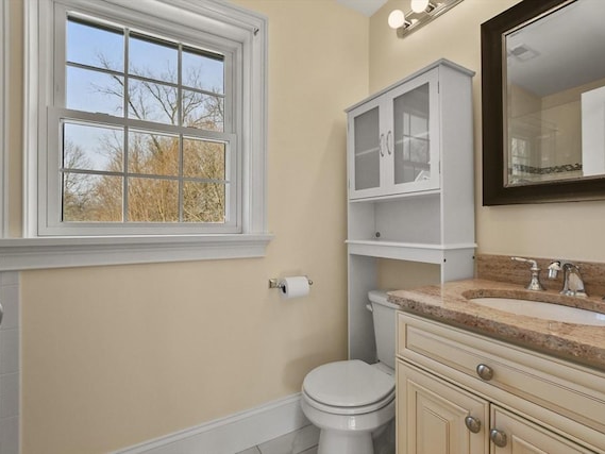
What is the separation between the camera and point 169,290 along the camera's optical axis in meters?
1.44

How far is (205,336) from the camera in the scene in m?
1.52

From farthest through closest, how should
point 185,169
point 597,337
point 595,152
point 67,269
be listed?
point 185,169 → point 67,269 → point 595,152 → point 597,337

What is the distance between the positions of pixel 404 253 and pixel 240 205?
2.84 ft

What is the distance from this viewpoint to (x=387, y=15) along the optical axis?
6.26 ft

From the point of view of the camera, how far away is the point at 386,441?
1.59 metres

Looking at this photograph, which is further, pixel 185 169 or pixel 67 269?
pixel 185 169

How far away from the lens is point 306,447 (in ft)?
5.20

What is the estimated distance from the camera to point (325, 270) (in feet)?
6.15

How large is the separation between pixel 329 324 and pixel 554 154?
53.0 inches

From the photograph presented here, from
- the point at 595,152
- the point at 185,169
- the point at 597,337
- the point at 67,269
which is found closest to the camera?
the point at 597,337

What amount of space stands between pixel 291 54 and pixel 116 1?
33.0 inches

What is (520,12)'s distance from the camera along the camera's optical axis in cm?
125

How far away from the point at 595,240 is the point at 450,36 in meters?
1.12

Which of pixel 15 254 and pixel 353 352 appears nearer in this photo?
pixel 15 254

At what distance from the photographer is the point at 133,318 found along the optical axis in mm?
1373

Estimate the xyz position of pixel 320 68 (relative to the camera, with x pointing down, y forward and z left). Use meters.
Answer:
(-0.92, 1.85, -0.11)

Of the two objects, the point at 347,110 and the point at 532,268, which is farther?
the point at 347,110

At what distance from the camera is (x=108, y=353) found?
1.32m

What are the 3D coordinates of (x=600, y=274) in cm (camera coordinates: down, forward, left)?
(16, 105, -99)

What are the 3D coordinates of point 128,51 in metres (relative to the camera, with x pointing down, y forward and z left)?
(-0.82, 1.48, 0.81)

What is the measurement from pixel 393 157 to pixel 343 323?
102 centimetres

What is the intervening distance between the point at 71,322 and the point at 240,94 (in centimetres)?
131
